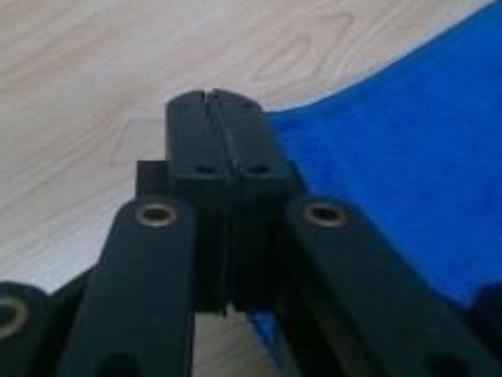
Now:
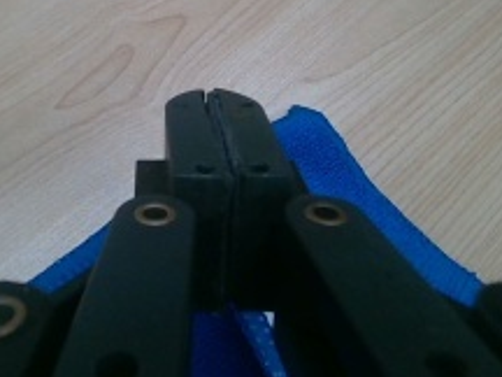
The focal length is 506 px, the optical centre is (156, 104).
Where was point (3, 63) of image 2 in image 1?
[205, 42]
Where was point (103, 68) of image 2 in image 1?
[287, 51]
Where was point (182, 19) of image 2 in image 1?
[350, 16]
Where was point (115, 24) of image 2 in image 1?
[294, 16]
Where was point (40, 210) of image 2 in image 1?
hidden
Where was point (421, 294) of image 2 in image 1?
on the gripper
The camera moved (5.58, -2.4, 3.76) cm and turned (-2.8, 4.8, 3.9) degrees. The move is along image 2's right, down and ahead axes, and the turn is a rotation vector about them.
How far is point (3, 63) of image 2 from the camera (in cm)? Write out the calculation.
In image 1: (205, 42)
Lens distortion: small
Corrected for the turn = (205, 42) rotated by (2.8, -4.8, -3.9) degrees = (158, 15)
Shift in x = 158 - 3 = 155 px
Pixels from centre = 158 - 156 = 2 px
Depth = (focal length × move right - pixels from centre × move ahead) / shift = (506 × 5.58 - 2 × 3.76) / 155 = (2823.48 - 7.52) / 155 = 2815.96 / 155 = 18.2 cm
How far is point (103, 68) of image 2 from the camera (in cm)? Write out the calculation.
In image 1: (287, 51)
Lens distortion: small
Corrected for the turn = (287, 51) rotated by (2.8, -4.8, -3.9) degrees = (239, 20)
Shift in x = 239 - 103 = 136 px
Pixels from centre = 239 - 156 = 83 px
Depth = (focal length × move right - pixels from centre × move ahead) / shift = (506 × 5.58 - 83 × 3.76) / 136 = (2823.48 - 312.08) / 136 = 2511.4 / 136 = 18.5 cm
